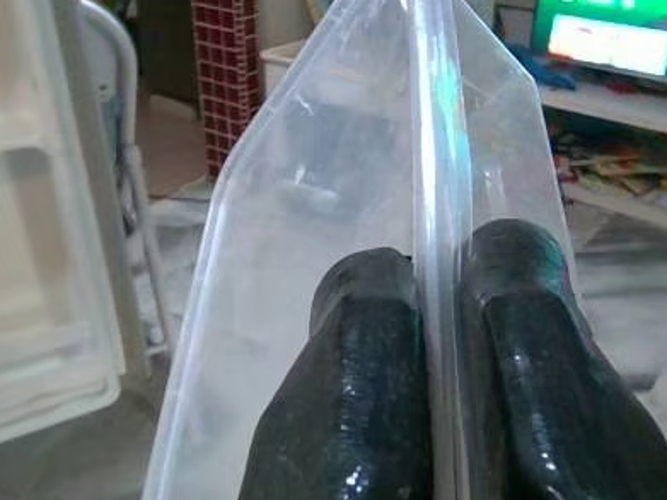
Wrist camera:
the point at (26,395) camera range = 786 mm.
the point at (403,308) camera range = 74 mm.
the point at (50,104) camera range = 663 mm.
